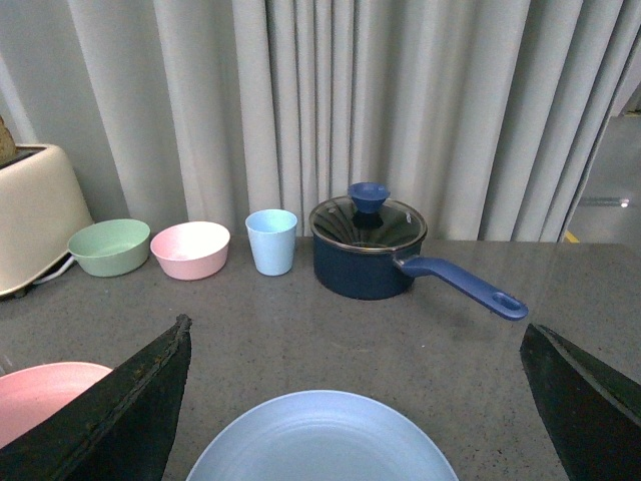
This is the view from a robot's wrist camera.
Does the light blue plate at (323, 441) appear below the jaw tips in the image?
yes

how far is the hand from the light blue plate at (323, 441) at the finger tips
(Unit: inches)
12.3

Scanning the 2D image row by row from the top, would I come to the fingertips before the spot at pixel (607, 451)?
yes

